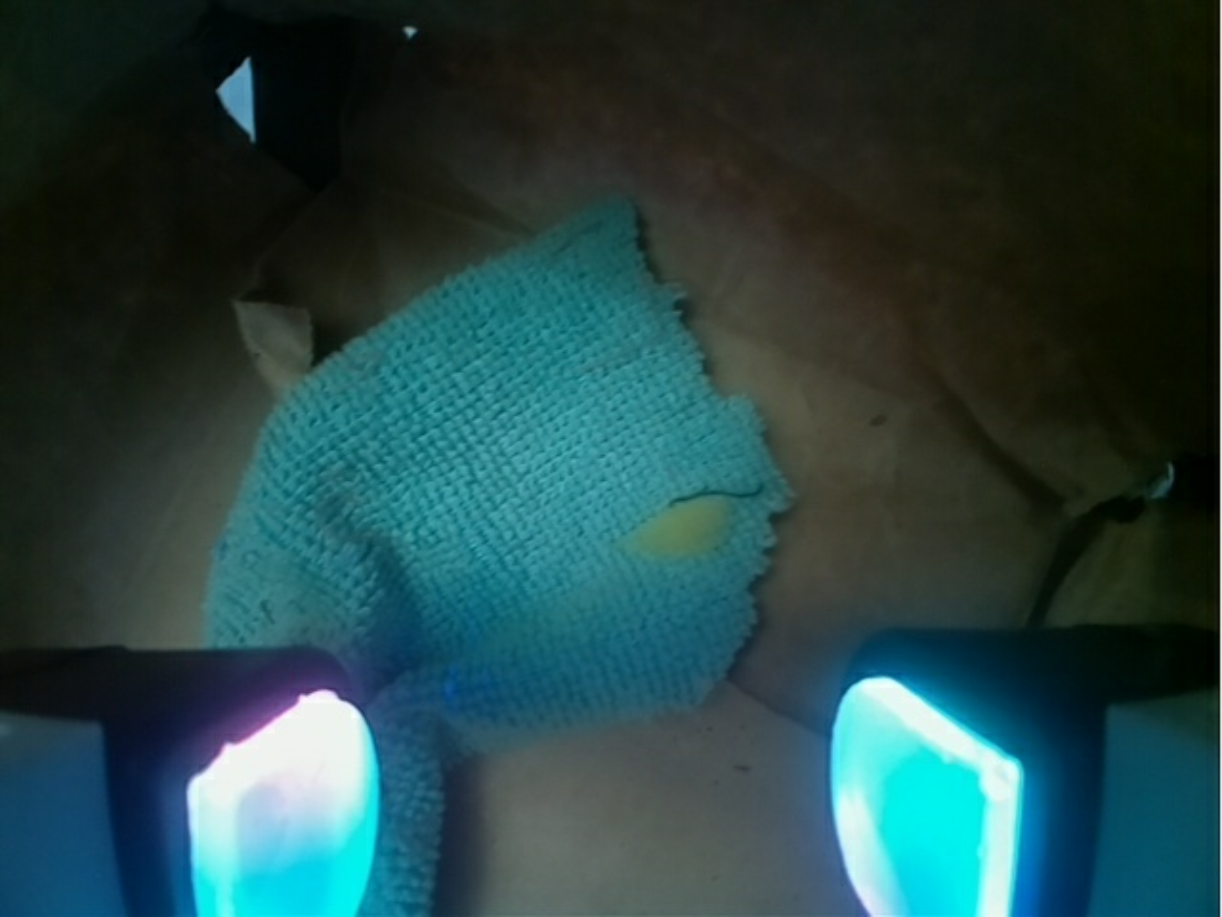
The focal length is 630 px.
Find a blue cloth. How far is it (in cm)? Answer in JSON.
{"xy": [451, 486], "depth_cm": 10.1}
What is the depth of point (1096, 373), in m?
0.087
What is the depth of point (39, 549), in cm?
11.4
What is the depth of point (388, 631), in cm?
9.9
